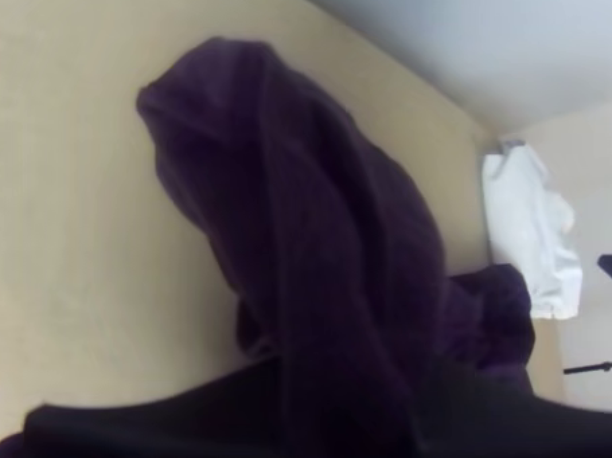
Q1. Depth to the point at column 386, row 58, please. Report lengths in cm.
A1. about 48.3 cm

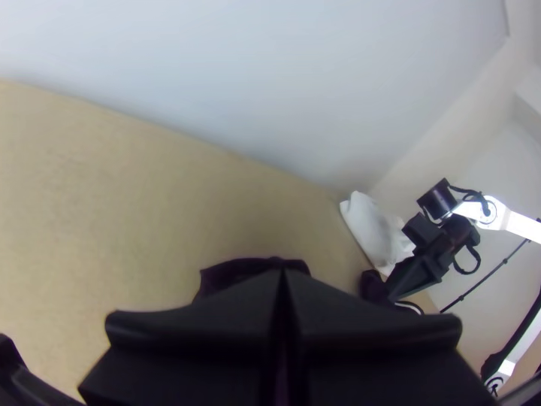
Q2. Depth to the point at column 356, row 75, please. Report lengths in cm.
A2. about 67.7 cm

